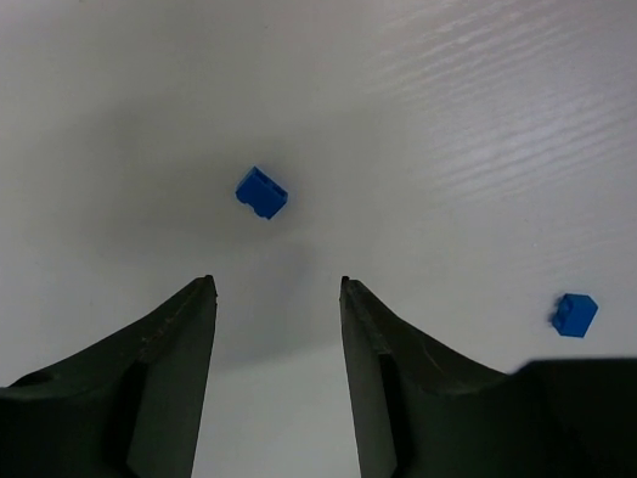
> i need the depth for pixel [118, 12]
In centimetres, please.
Its depth is about 14.1 centimetres.
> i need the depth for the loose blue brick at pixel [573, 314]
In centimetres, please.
Its depth is about 19.0 centimetres.
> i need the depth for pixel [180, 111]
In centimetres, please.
Its depth is about 15.6 centimetres.
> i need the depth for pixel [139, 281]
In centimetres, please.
Its depth is about 18.9 centimetres.
